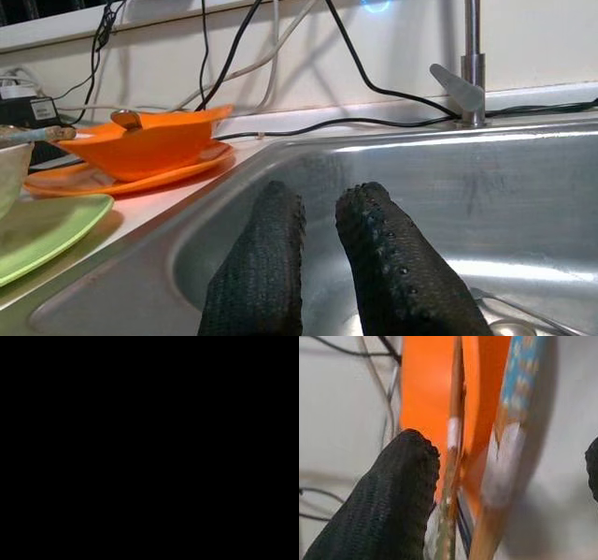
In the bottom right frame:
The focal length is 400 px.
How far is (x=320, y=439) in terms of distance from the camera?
1.698ft

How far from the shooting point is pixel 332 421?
0.510m

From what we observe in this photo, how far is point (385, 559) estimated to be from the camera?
67mm

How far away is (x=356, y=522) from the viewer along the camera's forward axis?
68 mm

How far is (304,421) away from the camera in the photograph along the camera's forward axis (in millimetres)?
501

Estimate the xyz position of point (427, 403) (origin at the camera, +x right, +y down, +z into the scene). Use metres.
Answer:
(-0.019, -0.042, 0.373)

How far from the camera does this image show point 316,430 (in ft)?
1.674

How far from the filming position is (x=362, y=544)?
65 mm

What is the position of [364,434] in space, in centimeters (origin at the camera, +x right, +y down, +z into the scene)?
(-11.0, -1.8, 52.9)

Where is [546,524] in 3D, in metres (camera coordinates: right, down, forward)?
(0.040, 0.031, 0.159)

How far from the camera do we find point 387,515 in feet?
0.227

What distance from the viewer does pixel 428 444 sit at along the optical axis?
9.8cm

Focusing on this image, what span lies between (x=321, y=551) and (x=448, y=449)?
18.5 cm

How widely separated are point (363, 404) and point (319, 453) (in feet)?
0.288
